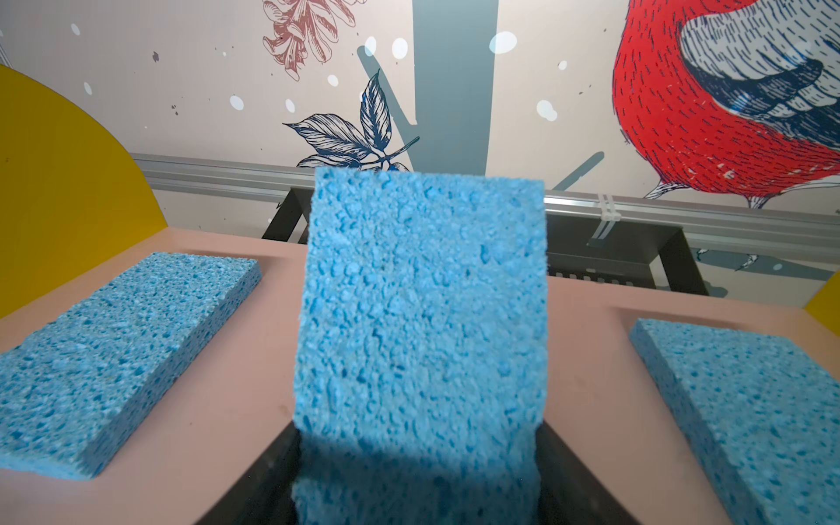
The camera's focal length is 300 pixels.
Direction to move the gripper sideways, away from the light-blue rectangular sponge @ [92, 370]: right.
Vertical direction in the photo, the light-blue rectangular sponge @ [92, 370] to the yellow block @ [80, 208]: up.
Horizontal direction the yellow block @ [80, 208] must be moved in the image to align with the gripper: right.
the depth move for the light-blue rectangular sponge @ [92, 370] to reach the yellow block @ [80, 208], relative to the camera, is farther
